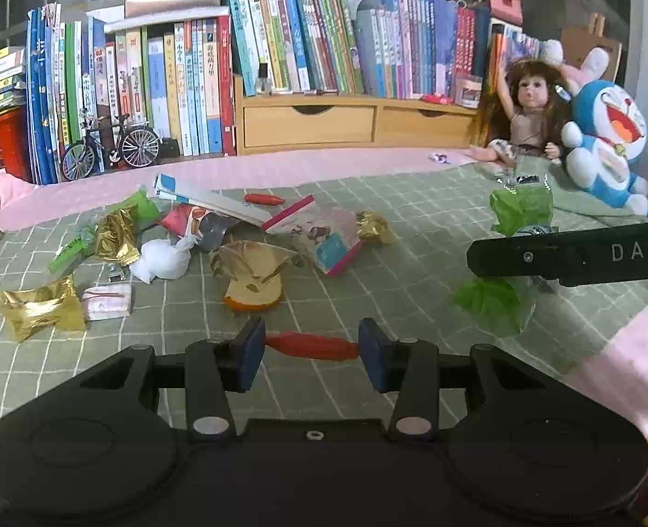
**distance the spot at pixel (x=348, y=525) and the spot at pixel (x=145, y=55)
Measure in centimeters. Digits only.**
58.7

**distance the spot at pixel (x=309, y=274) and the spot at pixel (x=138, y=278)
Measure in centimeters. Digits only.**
13.6

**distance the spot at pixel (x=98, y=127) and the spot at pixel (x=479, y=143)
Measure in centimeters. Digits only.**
71.6

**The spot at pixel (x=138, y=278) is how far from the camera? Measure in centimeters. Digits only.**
24.4

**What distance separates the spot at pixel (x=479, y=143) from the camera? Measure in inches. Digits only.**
25.4

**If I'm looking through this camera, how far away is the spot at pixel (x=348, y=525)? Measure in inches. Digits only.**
1.5

